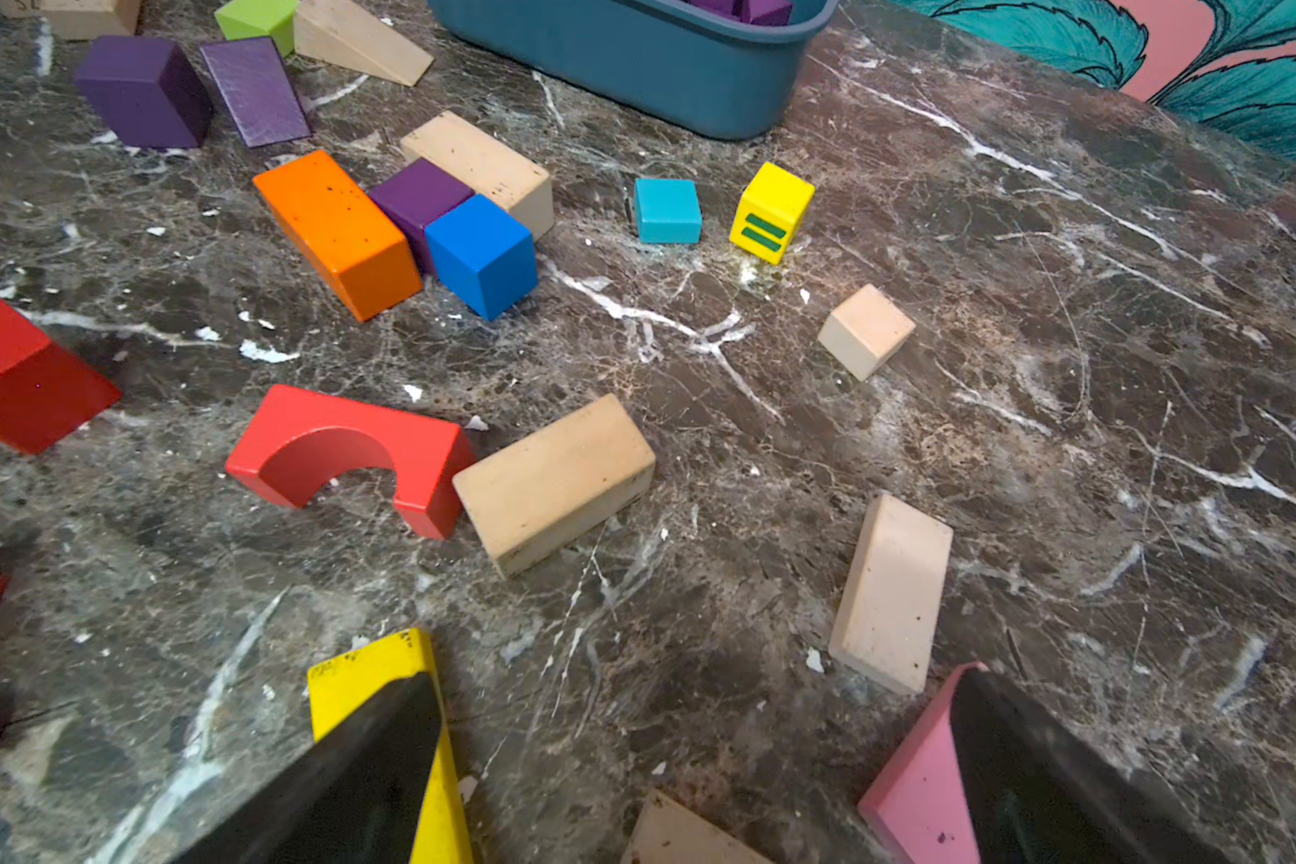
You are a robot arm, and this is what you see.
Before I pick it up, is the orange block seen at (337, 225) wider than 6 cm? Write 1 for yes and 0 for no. 0
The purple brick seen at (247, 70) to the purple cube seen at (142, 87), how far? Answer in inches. They're about 1.6 in apart.
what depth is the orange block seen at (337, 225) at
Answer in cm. 20.5 cm from the camera.
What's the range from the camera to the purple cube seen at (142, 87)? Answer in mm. Depth: 224 mm.
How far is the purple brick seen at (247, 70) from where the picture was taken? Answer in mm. 247 mm or so.
